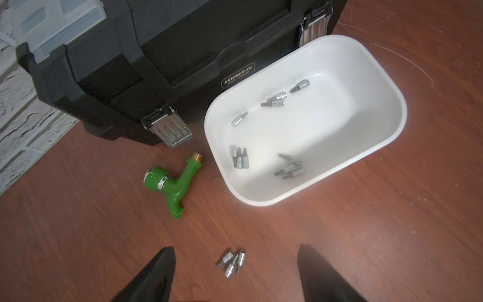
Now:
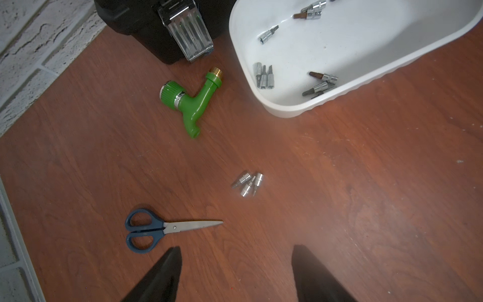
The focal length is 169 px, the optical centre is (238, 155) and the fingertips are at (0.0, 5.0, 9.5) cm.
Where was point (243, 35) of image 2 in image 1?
[218, 127]
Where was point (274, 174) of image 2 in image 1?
[256, 251]
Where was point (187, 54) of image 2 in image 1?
[168, 142]
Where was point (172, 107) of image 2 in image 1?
[156, 190]
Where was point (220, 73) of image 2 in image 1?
[200, 157]
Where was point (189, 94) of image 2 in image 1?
[171, 175]
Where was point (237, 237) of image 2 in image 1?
out of view
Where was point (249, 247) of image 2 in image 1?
out of view
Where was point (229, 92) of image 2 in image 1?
[209, 171]
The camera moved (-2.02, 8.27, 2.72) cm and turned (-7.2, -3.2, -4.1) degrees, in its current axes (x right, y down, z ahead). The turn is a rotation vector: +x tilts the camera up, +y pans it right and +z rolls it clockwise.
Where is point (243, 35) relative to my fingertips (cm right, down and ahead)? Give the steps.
Same point in image 1: (218, 127)
Lens distortion: small, but non-square pixels can throw off triangulation
Depth ≈ 24.6 cm
Right of the camera ≈ 0.9 cm
Down from the camera ≈ -16.4 cm
From the fingertips = (right, down, depth) - fingertips = (0.9, -16.4, 24.6) - (0.0, 5.0, 9.5) = (0.9, -21.4, 15.1) cm
Between the fingers? no
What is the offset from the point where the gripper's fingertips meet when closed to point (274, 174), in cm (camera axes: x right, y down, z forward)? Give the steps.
Same point in image 1: (256, 251)
Lens distortion: small, but non-square pixels can throw off triangulation
Depth ≈ 25.5 cm
Right of the camera = (x - centre x) * depth / focal length = (274 - 238) * 25.5 / 169 = 5.4 cm
Down from the camera = (y - centre y) * depth / focal length = (174 - 155) * 25.5 / 169 = 2.9 cm
From the fingertips = (right, down, depth) - fingertips = (5.4, 2.9, 25.5) - (0.0, 5.0, 9.5) = (5.4, -2.1, 16.0) cm
Between the fingers? no
